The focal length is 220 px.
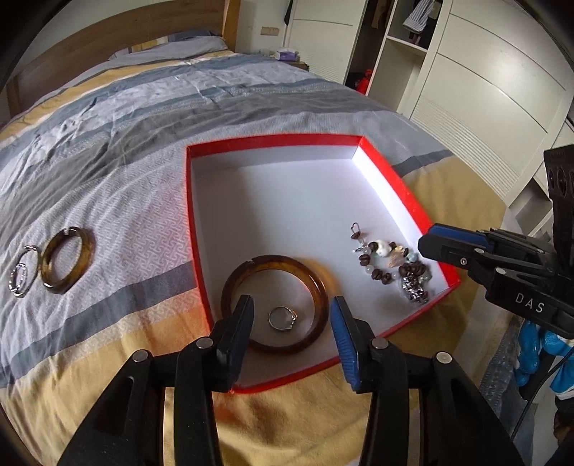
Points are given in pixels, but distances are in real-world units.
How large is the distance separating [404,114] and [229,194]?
128.5cm

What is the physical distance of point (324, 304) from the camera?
15.5 cm

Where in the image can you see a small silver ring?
[282, 318]

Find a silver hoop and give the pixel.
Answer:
(22, 274)

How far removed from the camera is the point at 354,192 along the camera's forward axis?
23.9 centimetres

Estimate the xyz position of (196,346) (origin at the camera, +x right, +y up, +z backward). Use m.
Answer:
(-0.035, -0.038, -0.070)

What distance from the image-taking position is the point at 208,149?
0.623 ft

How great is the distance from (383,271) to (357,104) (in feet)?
1.529

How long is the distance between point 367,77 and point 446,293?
1.647 meters

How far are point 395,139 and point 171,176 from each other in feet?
1.218

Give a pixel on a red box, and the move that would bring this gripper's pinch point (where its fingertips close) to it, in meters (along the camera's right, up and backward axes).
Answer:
[395,186], offset (0.113, 0.098, -0.088)

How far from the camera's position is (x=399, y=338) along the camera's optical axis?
15.1 cm

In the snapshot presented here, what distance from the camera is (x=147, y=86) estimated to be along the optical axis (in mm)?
449

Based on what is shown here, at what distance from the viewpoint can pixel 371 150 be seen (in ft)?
0.776

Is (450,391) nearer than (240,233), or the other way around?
(450,391)

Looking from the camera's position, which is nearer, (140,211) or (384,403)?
(384,403)

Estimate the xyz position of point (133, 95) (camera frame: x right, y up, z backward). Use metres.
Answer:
(-0.457, 0.430, -0.402)

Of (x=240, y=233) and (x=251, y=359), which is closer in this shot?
(x=251, y=359)

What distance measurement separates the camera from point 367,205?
0.758ft

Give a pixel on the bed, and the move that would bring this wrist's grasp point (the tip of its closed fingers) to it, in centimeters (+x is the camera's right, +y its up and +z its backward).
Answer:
(144, 108), offset (-32.8, 33.7, -20.7)

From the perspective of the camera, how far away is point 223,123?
29.0 centimetres
